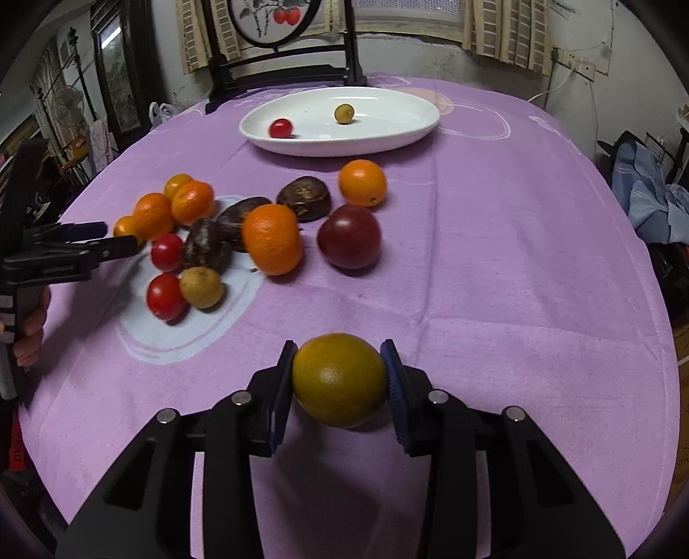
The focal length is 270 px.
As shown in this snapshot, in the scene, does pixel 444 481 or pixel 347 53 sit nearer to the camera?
pixel 444 481

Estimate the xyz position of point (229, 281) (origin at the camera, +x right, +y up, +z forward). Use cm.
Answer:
(-7.7, 0.0, 17.1)

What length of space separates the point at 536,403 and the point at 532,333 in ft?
0.140

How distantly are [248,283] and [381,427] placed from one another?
12.1cm

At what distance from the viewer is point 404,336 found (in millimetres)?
138

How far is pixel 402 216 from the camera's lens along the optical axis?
19.7 centimetres

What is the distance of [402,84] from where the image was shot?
425 millimetres

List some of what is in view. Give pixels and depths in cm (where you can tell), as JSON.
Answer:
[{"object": "small yellow-green fruit", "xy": [201, 287], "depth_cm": 14.5}, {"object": "dark wooden screen stand", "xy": [280, 69]}, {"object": "dark red plum", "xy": [350, 235], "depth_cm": 14.6}, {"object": "yellow-green citrus", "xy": [340, 379], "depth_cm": 9.0}, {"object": "cherry tomato", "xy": [281, 128], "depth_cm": 27.1}, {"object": "small yellow fruit", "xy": [345, 113], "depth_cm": 30.4}]

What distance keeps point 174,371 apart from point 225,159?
0.849 ft

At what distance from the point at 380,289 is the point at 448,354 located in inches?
2.22

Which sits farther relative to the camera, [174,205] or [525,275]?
[174,205]

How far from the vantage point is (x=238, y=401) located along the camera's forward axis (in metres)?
0.073

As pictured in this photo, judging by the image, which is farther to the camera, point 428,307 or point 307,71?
point 307,71

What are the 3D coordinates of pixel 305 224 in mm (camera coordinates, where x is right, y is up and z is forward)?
(-27, 43, 197)

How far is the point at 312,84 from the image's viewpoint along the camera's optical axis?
1.539 ft

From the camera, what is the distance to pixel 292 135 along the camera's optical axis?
300 mm

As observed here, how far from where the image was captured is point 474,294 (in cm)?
14.7

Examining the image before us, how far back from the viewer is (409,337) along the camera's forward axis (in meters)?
0.137
